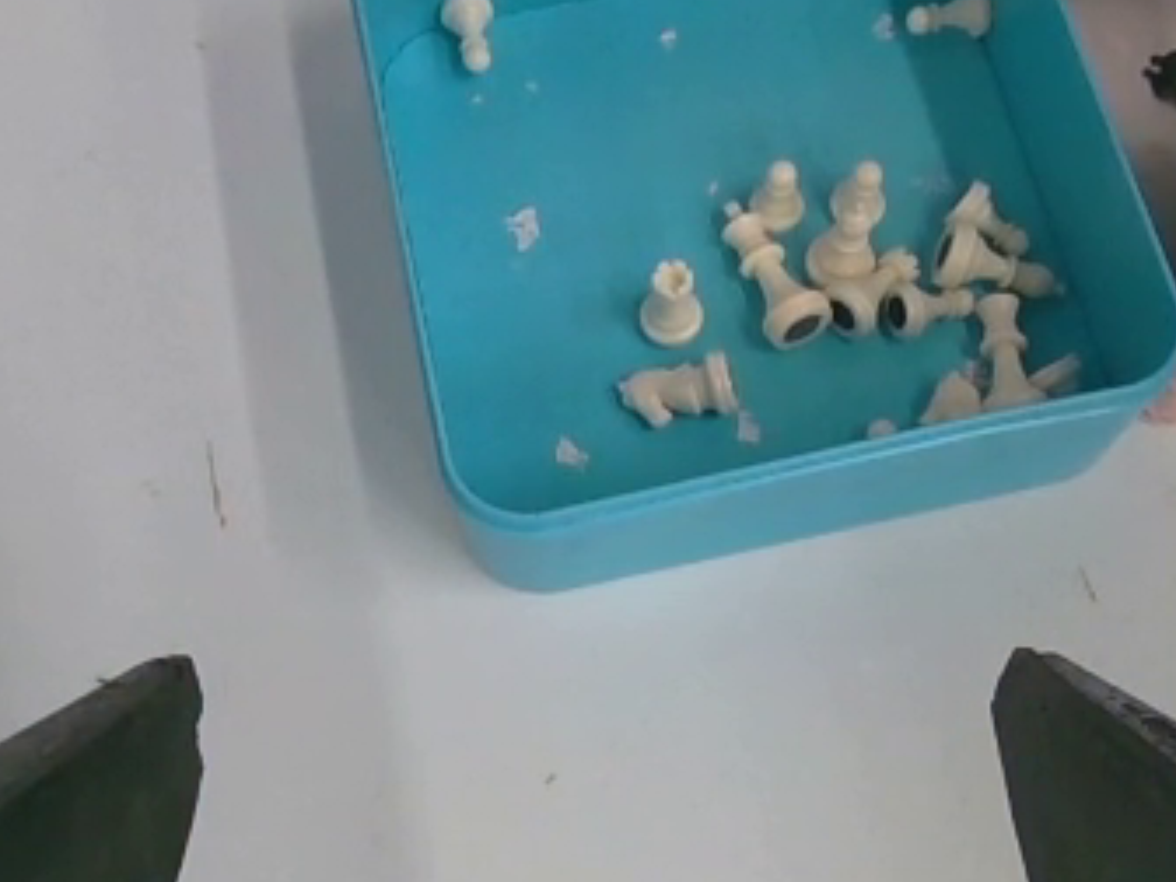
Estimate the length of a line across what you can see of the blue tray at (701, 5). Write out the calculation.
True span ≈ 19.6 cm
Edges: (408, 260), (1108, 120)
Span in pixels = √((1108 - 408)² + (260 - 120)²) = 714 px
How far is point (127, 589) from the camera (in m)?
0.372
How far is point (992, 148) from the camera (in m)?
0.403
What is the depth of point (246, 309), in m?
0.398
